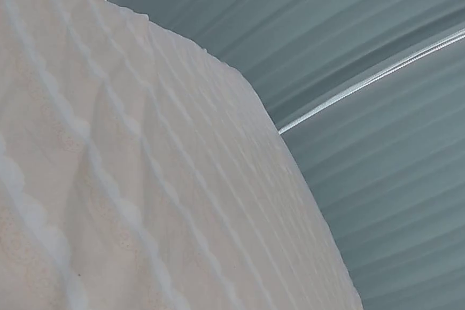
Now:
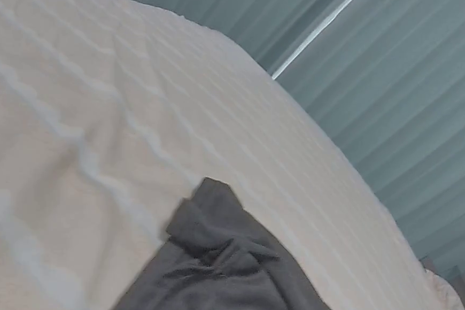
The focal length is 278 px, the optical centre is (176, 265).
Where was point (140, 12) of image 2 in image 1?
[156, 42]
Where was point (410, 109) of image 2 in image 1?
[409, 197]
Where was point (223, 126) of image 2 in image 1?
[213, 255]
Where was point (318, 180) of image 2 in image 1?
[304, 297]
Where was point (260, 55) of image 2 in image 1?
[274, 103]
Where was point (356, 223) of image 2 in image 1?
out of view
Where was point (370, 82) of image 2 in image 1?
[377, 161]
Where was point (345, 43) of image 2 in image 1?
[364, 114]
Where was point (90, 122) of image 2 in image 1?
out of view
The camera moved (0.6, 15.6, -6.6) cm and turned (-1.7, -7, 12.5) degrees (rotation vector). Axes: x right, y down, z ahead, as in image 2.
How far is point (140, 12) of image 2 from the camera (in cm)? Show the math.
In image 1: (156, 42)
Lens distortion: too large to triangulate
Depth ≈ 47.6 cm
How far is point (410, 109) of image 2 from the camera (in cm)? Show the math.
In image 1: (409, 197)
Lens distortion: too large to triangulate
Depth ≈ 100.2 cm
